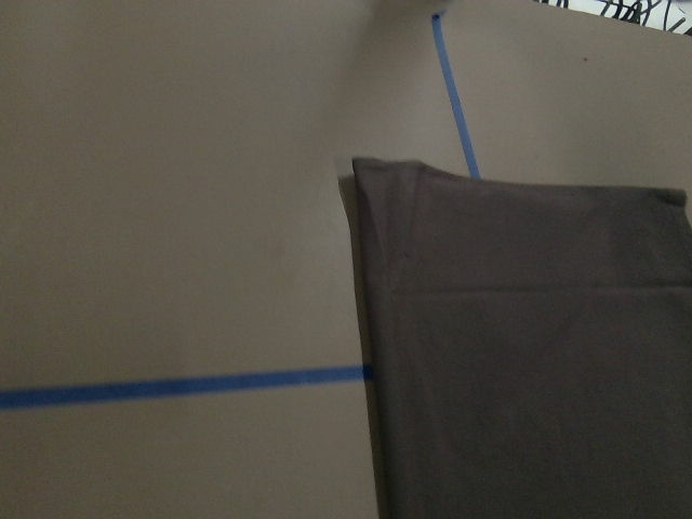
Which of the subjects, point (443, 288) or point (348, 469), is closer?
point (348, 469)

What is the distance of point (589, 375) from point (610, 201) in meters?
0.179

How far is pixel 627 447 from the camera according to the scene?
14.28 inches

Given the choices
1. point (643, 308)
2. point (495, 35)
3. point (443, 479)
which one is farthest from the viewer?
point (495, 35)

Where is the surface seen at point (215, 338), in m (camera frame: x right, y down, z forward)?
(-0.078, 0.046, 0.302)

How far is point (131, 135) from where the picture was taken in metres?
0.338

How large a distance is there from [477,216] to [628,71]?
0.319 m

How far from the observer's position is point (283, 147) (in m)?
0.373

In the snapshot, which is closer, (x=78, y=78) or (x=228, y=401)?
(x=228, y=401)

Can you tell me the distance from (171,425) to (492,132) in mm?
354

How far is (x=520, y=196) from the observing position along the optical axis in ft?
1.417

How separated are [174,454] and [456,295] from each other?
0.214 meters

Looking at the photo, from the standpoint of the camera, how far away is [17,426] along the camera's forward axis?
0.252m

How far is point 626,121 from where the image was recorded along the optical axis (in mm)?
525

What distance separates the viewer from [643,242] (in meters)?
0.457

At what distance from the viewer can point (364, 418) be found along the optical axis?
1.018ft

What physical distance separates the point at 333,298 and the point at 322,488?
11.6cm

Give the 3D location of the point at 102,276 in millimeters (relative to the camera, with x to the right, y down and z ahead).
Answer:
(-143, 8, 295)

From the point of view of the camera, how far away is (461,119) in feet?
1.464

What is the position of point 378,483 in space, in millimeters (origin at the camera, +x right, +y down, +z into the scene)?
(19, 131, 297)

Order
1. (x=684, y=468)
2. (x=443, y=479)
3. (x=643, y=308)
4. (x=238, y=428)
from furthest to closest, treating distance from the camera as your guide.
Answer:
(x=643, y=308), (x=684, y=468), (x=443, y=479), (x=238, y=428)

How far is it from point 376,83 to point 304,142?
0.321 ft

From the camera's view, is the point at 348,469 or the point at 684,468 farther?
the point at 684,468
